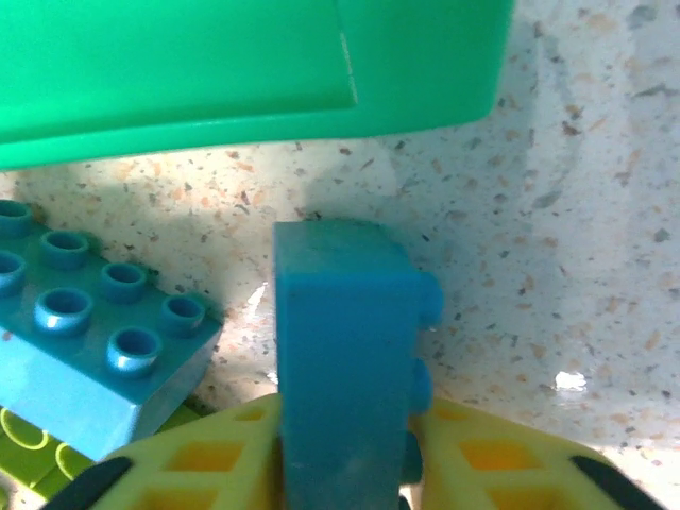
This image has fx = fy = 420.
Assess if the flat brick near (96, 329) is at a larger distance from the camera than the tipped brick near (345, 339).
yep
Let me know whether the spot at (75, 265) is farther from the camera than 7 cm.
yep
